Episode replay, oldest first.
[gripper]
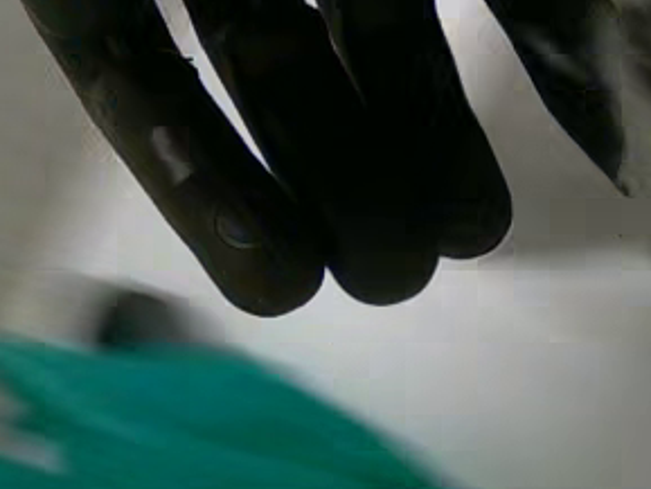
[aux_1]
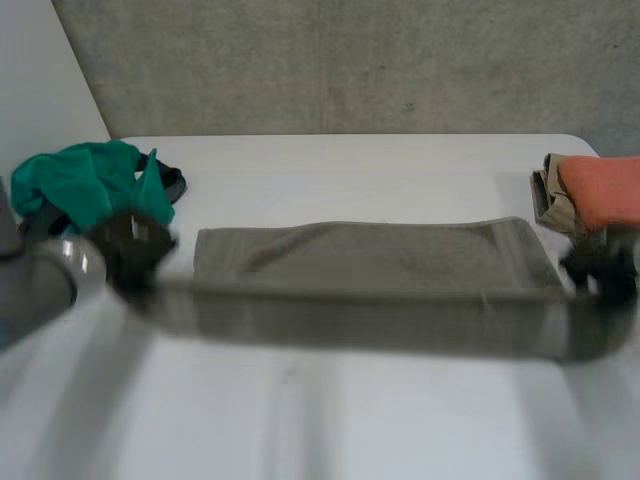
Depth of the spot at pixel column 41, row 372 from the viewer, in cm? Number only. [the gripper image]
37
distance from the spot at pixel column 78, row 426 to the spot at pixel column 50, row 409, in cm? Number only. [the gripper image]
2
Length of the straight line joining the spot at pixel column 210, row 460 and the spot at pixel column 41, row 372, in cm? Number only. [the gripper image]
11
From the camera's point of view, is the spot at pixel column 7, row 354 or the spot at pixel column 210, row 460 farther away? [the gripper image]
spot at pixel column 7, row 354
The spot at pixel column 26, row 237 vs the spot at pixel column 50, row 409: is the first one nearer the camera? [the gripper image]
no
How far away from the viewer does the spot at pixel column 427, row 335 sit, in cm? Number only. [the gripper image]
32
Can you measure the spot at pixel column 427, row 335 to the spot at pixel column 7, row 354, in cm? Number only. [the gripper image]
18
